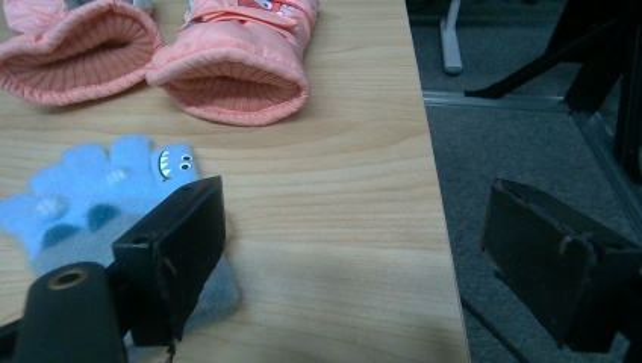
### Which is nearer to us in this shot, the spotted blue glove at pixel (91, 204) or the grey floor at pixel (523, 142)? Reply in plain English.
It's the spotted blue glove.

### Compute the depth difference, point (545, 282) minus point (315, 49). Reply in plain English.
-19.2 centimeters, approximately.

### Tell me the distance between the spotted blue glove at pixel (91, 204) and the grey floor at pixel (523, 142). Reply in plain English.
approx 120.1 centimeters

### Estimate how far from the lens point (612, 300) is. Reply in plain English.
I'd say 6.0 centimeters.

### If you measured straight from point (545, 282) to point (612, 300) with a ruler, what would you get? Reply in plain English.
My estimate is 1.1 centimeters.

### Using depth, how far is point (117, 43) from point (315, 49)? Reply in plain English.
Straight line: 13.9 centimeters.

